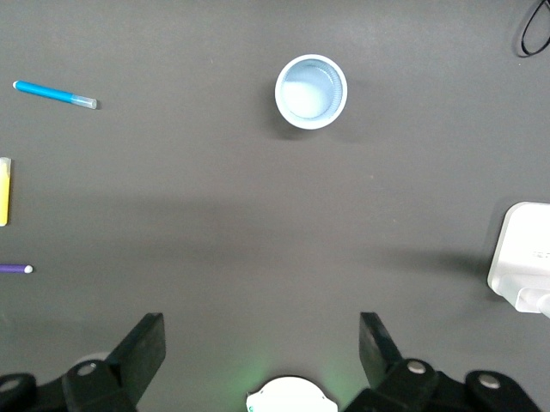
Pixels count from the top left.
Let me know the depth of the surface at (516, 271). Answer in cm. 55.4
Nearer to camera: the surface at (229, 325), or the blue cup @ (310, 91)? blue cup @ (310, 91)
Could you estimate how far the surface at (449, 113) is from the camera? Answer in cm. 50.4
